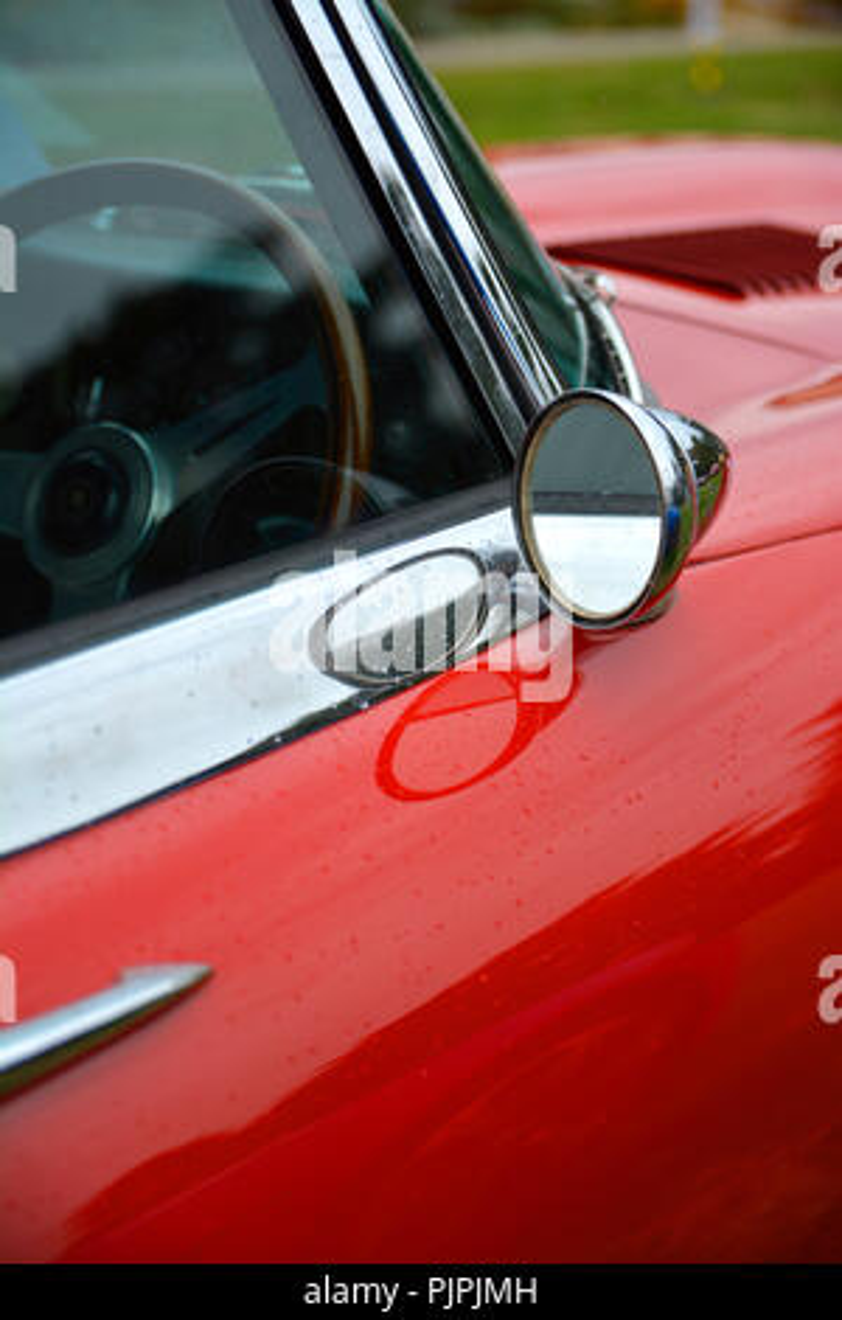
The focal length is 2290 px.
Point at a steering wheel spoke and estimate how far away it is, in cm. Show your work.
Location: (234, 428)
Edge pixels: (169, 473), (318, 366)
Apparent size = sqrt((318 - 169)^2 + (473 - 366)^2) = 183 px
True size ≈ 10.6 cm
Distance from the camera = focal length * true size / apparent size = 2290 * 10.6 / 183 = 132.6 cm
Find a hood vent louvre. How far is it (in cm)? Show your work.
Location: (714, 259)
Edge pixels: (554, 251), (818, 265)
Apparent size = sqrt((818 - 554)^2 + (265 - 251)^2) = 264 px
True size ≈ 21.0 cm
Distance from the camera = focal length * true size / apparent size = 2290 * 21.0 / 264 = 182.2 cm
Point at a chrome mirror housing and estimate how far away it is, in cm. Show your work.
Location: (613, 504)
Edge pixels: (582, 627), (641, 405)
Apparent size = sqrt((641 - 582)^2 + (627 - 405)^2) = 230 px
True size ≈ 12.1 cm
Distance from the camera = focal length * true size / apparent size = 2290 * 12.1 / 230 = 120.5 cm
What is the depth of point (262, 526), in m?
1.283
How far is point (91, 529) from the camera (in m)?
1.311
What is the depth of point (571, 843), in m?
1.208
